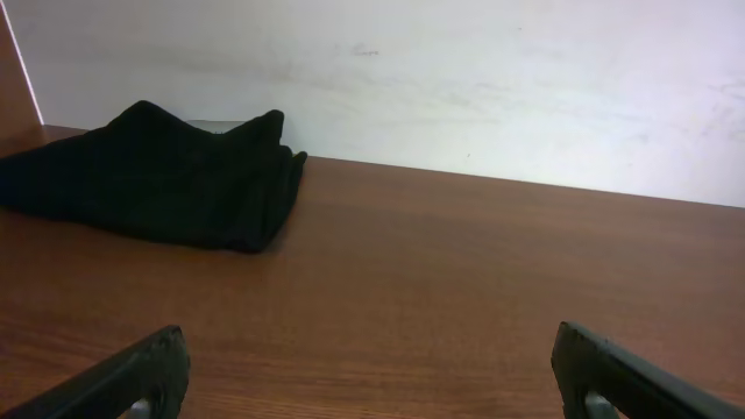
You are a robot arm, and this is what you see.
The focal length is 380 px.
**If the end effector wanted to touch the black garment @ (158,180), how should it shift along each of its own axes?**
10.1 inches left; 3.7 inches down; 13.7 inches forward.

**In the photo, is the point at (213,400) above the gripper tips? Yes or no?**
No.

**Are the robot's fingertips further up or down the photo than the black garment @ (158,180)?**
Down.

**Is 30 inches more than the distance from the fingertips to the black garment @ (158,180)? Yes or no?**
Yes.

